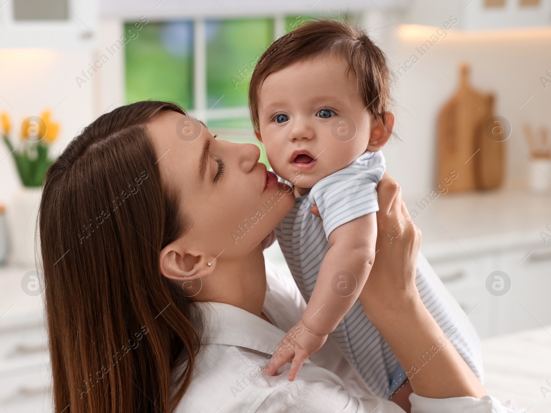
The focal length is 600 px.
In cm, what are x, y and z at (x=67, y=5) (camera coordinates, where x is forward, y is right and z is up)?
(194, -68, 66)

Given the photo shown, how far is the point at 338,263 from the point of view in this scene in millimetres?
814

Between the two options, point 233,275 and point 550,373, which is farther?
point 550,373

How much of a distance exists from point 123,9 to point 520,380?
183cm

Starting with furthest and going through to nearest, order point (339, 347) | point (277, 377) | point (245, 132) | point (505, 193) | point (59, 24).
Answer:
point (505, 193)
point (245, 132)
point (59, 24)
point (339, 347)
point (277, 377)

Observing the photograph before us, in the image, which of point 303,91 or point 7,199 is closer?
point 303,91

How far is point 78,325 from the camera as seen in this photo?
885 millimetres

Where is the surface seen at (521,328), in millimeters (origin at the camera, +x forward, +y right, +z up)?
(2711, 1110, -553)

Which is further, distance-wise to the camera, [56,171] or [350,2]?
[350,2]

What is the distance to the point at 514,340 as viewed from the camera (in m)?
1.37

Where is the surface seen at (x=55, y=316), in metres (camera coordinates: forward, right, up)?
(0.92, -0.34, -0.17)

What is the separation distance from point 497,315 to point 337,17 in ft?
6.47

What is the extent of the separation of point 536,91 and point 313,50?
8.69 ft

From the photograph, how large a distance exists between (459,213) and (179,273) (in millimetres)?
2153

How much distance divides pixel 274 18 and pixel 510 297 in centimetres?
163

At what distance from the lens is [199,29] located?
2.53m

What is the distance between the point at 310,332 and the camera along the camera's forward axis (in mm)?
821

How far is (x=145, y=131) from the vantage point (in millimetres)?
868

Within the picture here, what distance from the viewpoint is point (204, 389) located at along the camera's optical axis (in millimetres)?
841

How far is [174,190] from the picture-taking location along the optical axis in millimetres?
859

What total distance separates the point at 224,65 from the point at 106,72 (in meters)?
0.55

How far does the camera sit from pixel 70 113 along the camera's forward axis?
226 centimetres

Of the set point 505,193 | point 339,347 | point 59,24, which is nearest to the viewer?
point 339,347
